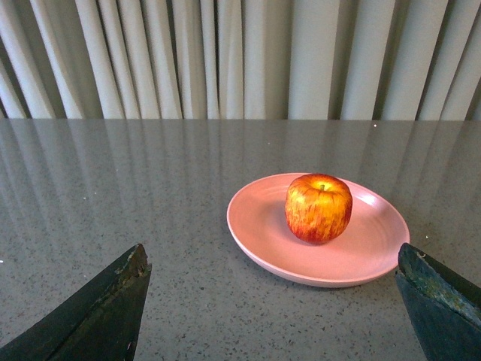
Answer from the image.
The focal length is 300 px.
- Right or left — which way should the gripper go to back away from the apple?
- Left
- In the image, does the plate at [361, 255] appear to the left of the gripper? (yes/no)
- No
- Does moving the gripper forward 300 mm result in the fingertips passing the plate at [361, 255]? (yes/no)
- Yes
